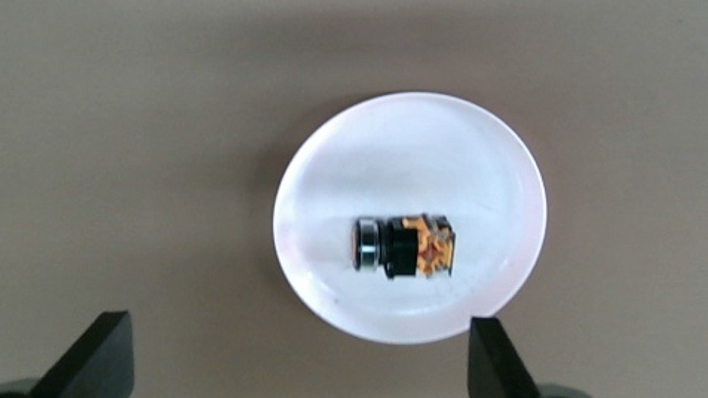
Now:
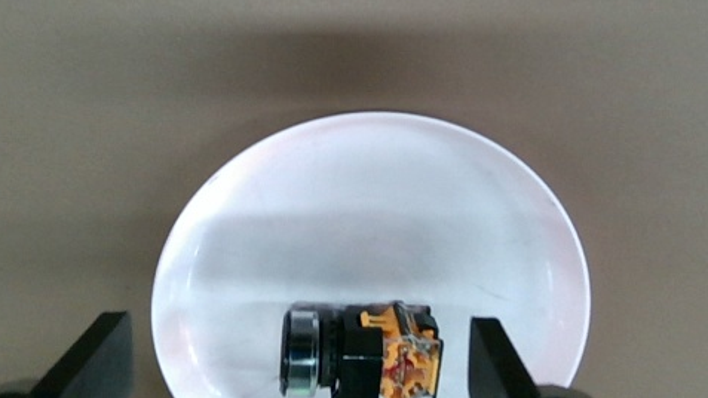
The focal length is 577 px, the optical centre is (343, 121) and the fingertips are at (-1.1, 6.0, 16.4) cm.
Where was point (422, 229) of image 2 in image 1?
[439, 166]
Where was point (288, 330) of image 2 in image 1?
[358, 231]
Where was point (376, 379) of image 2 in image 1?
[414, 258]
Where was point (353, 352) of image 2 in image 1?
[400, 242]
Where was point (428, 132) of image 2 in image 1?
[443, 104]
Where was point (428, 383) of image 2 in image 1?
[446, 260]
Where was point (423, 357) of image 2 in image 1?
[443, 243]
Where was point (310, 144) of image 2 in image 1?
[368, 114]
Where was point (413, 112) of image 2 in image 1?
[433, 91]
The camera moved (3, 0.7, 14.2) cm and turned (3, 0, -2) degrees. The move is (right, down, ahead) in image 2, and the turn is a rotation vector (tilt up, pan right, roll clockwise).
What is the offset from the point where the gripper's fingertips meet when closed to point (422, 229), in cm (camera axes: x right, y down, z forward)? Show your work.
Match in image 1: (439, 166)
Lens distortion: small
Corrected for the turn = (439, 166) rotated by (-3, 0, 2) degrees = (437, 200)
Parallax in y = 200 − 229 = -29 px
Pixels from centre = 200 − 121 = 79 px
Depth = (focal length × move down − pixels from centre × move ahead) / parallax = (577 × 0.7 − 79 × 14.2) / (-29) = (403.9 − 1121.8) / (-29) = -717.9 / (-29) = 24.8 cm
Right of the camera = (x − centre x) × depth / focal length = (422 − 343) × 24.8 / 577 = 3.4 cm
Down from the camera = (y − centre y) × depth / focal length = (229 − 121) × 24.8 / 577 = 4.6 cm
Offset = (right, down, depth) − fingertips = (3.4, 4.6, 24.8) − (-1.1, 6.0, 16.4) = (4.5, -1.4, 8.4) cm
If I closed now, would that point be between the fingertips? no
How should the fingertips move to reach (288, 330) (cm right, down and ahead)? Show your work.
Match in image 1: (358, 231)
Lens distortion: small
Corrected for the turn = (358, 231) rotated by (-3, 0, 2) degrees = (354, 263)
Parallax in y = 263 − 330 = -67 px
Pixels from centre = 263 − 121 = 142 px
Depth = (focal length × move down − pixels from centre × move ahead) / parallax = (577 × 0.7 − 142 × 14.2) / (-67) = (403.9 − 2016.4) / (-67) = -1612.5 / (-67) = 24.1 cm
Right of the camera = (x − centre x) × depth / focal length = (288 − 343) × 24.1 / 577 = -2.3 cm
Down from the camera = (y − centre y) × depth / focal length = (330 − 121) × 24.1 / 577 = 8.7 cm
Offset = (right, down, depth) − fingertips = (-2.3, 8.7, 24.1) − (-1.1, 6.0, 16.4) = (-1.2, 2.7, 7.7) cm
If I closed now, would that point be between the fingertips? no
